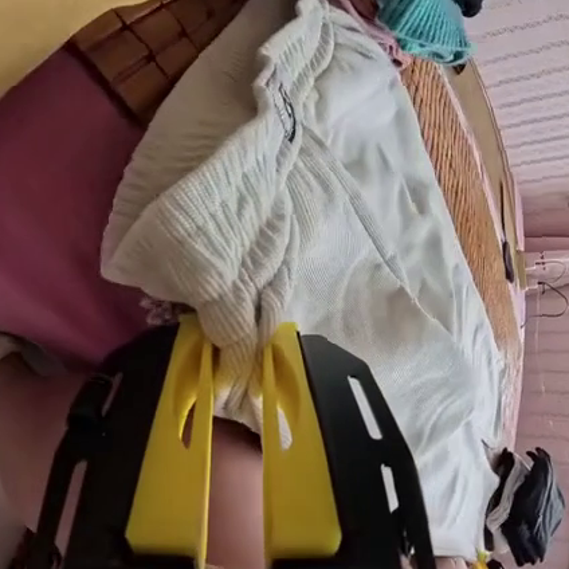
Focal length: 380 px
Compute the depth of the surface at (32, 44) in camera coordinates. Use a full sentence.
The depth of the surface at (32, 44) is 9.7 centimeters.
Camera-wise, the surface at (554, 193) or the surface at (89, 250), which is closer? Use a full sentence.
Comparing the surface at (554, 193) with the surface at (89, 250), the nearer to the camera is the surface at (89, 250).
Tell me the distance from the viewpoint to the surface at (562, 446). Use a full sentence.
Relative to the camera, the surface at (562, 446) sits at a depth of 142.5 centimeters.
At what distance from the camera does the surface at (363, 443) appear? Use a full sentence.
The surface at (363, 443) appears at a camera distance of 7.9 centimeters.
